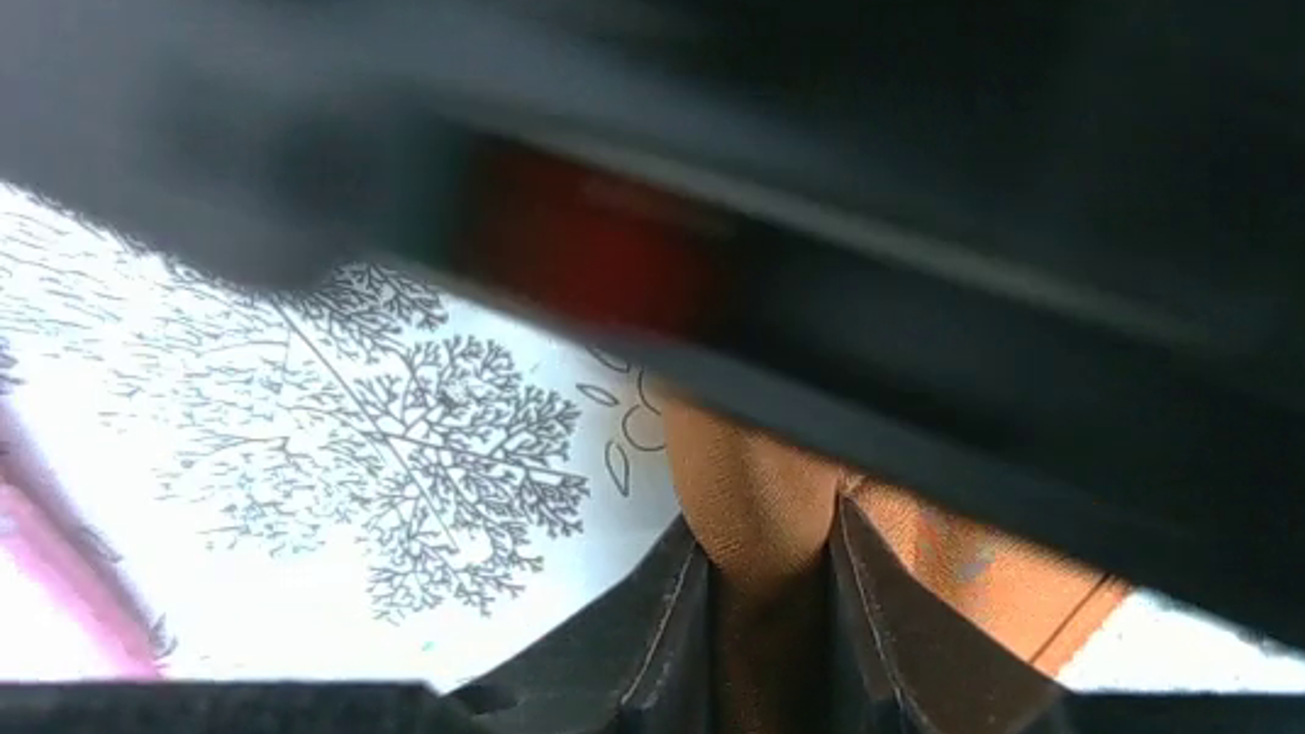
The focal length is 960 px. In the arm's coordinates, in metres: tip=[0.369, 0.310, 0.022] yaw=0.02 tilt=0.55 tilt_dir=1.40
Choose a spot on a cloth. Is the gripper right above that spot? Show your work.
Cloth: at (757, 498)
Going straight down, the gripper lands at: (772, 522)
Gap right in the image ≈ -0.003 m
Gap up in the image ≈ 0.009 m
Image right, in the arm's axes = (cos(yaw), sin(yaw)) = (cos(0.02), sin(0.02)) = (1.000, 0.020)
Image up, in the arm's axes = (-sin(yaw), cos(yaw)) = (-0.020, 1.000)
Move = gap right * image right + gap up * image up = -0.003 * (1.000, 0.020) + 0.009 * (-0.020, 1.000) = (-0.003, 0.009) m
Target = tip + move = (0.369, 0.310) + (-0.003, 0.009) = (0.366, 0.319) m
Length of the move = sqrt((-0.003)^2 + 0.009^2) = 0.009 m
Lined up (within 0.02 m)? 0.009 < 0.02, so yes
